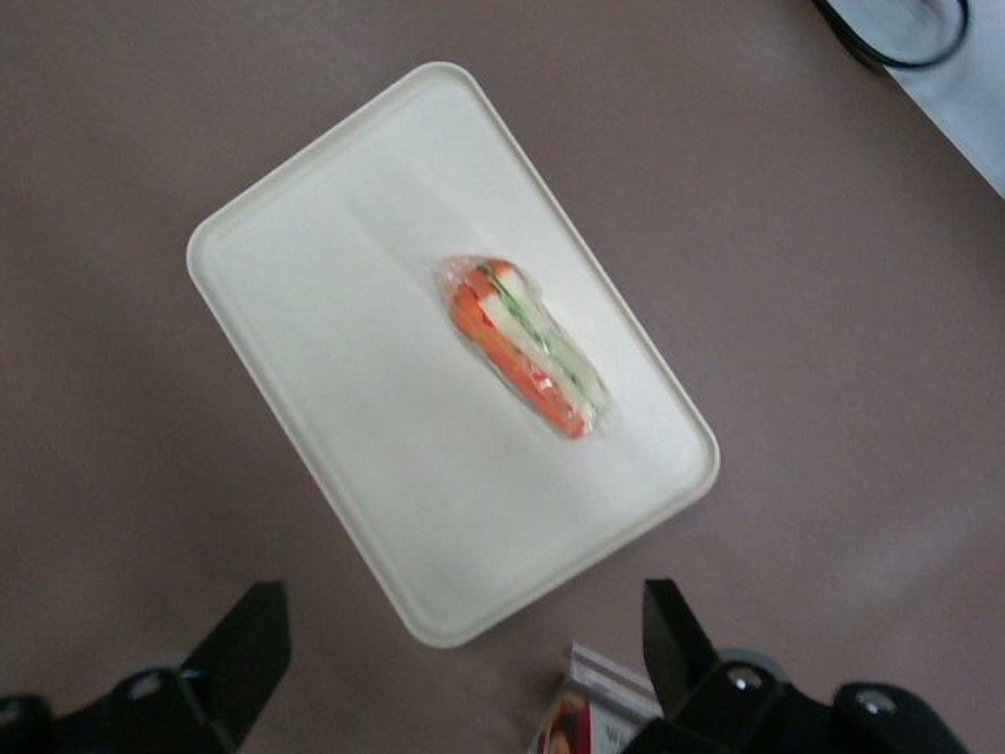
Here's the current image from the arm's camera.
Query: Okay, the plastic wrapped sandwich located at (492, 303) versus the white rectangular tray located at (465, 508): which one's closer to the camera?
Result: the plastic wrapped sandwich
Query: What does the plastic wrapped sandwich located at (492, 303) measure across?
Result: 46 mm
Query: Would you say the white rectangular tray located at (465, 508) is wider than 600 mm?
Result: no
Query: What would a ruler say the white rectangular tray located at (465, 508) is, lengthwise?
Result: 385 mm
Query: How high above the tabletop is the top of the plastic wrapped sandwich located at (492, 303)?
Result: 98 mm
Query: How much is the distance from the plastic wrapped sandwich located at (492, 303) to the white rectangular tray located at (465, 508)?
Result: 173 mm
